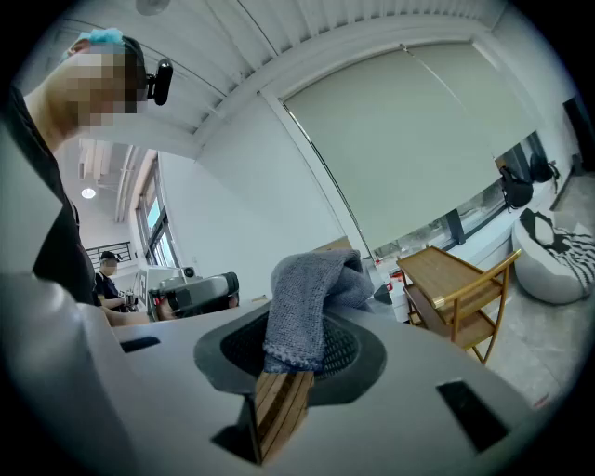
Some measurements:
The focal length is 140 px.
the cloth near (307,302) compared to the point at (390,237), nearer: cloth near (307,302)
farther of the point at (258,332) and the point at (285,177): point at (285,177)
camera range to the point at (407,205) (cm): 98.5
